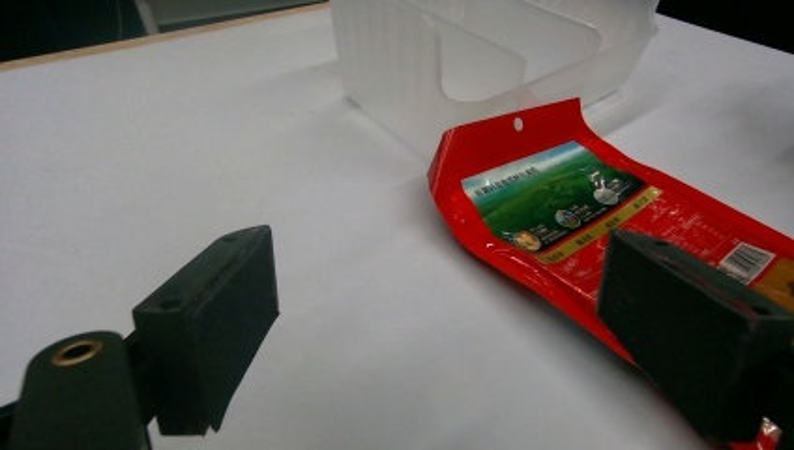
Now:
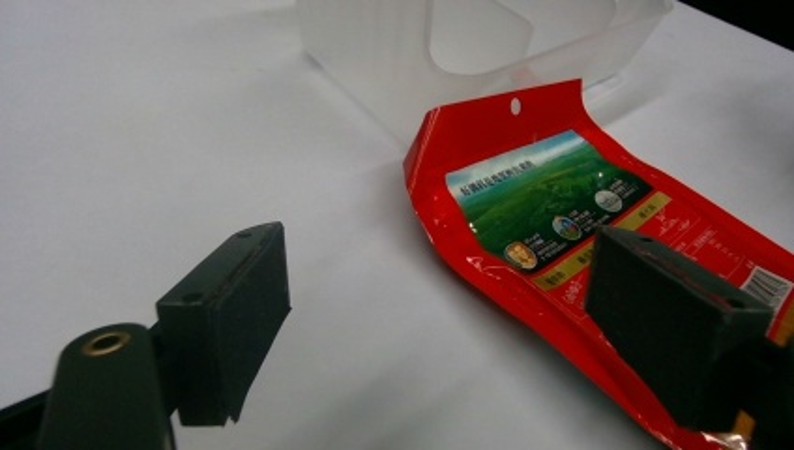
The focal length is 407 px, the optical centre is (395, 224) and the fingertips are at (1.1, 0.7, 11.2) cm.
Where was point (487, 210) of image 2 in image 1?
[498, 207]
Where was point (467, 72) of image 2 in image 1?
[473, 99]
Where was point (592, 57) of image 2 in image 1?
[587, 78]
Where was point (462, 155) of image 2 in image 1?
[475, 164]
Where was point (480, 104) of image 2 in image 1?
[487, 123]
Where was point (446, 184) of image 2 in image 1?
[462, 188]
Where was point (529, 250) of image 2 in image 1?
[534, 236]
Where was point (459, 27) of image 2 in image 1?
[468, 65]
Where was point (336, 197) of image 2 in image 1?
[375, 204]
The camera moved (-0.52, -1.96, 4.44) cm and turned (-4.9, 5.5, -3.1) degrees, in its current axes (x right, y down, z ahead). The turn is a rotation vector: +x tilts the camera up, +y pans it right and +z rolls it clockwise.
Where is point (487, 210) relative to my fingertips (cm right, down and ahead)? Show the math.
Match in image 1: (498, 207)
Lens distortion: small
Corrected for the turn = (498, 207) rotated by (4.9, -5.5, 3.1) degrees = (460, 177)
Parallax in y = 177 - 210 = -33 px
Pixels from centre = 177 - 224 = -47 px
Depth = (focal length * move down - pixels from centre * move ahead) / parallax = (407 * (-1.96) - (-47) * 4.44) / (-33) = (-797.72 - (-208.68)) / (-33) = -589.04 / (-33) = 17.8 cm
Right of the camera = (x - centre x) * depth / focal length = (487 - 395) * 17.8 / 407 = 4.0 cm
Down from the camera = (y - centre y) * depth / focal length = (210 - 224) * 17.8 / 407 = -0.6 cm
From the fingertips = (right, down, depth) - fingertips = (4.0, -0.6, 17.8) - (1.1, 0.7, 11.2) = (2.9, -1.3, 6.6) cm
Between the fingers? no
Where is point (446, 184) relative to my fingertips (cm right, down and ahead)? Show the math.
Match in image 1: (462, 188)
Lens distortion: small
Corrected for the turn = (462, 188) rotated by (4.9, -5.5, 3.1) degrees = (426, 156)
Parallax in y = 156 - 184 = -28 px
Pixels from centre = 156 - 224 = -68 px
Depth = (focal length * move down - pixels from centre * move ahead) / parallax = (407 * (-1.96) - (-68) * 4.44) / (-28) = (-797.72 - (-301.92)) / (-28) = -495.8 / (-28) = 17.7 cm
Right of the camera = (x - centre x) * depth / focal length = (446 - 395) * 17.7 / 407 = 2.2 cm
Down from the camera = (y - centre y) * depth / focal length = (184 - 224) * 17.7 / 407 = -1.7 cm
From the fingertips = (right, down, depth) - fingertips = (2.2, -1.7, 17.7) - (1.1, 0.7, 11.2) = (1.1, -2.4, 6.5) cm
Between the fingers? no
